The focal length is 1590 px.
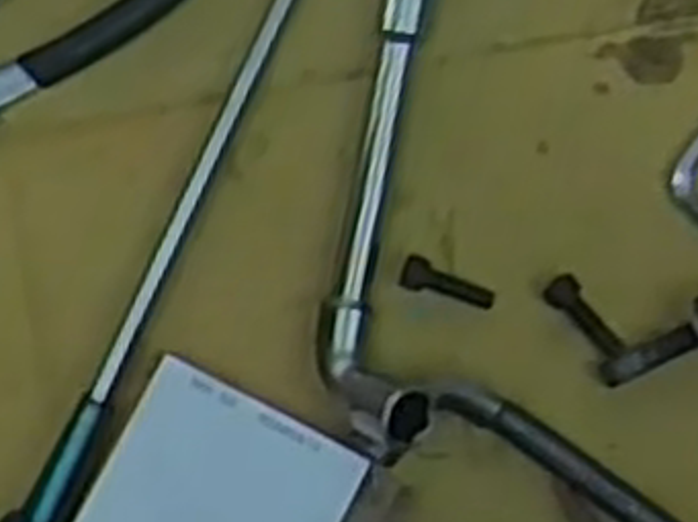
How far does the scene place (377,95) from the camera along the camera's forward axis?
0.439m

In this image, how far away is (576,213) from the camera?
1.458 feet

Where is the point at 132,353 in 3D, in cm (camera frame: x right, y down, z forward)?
(-6.0, 2.6, 43.9)

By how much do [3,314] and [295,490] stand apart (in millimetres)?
98

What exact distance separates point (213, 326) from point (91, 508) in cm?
6.1

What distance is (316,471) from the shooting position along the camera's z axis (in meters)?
0.437

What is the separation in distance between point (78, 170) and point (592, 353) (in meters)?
0.152

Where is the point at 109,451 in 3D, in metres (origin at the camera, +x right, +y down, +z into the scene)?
(-0.066, 0.052, 0.433)

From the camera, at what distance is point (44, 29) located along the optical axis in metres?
0.442

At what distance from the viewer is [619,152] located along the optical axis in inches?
17.55

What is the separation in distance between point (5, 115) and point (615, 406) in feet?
0.621

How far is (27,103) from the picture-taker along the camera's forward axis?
1.459 ft

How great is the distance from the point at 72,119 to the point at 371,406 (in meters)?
0.116

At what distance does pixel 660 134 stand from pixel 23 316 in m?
0.184

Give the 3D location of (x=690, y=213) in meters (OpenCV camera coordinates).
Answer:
(0.093, -0.013, 0.445)

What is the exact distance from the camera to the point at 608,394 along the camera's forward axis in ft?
1.473

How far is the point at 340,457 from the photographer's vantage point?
43.8 centimetres

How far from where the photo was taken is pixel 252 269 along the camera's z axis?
445 millimetres
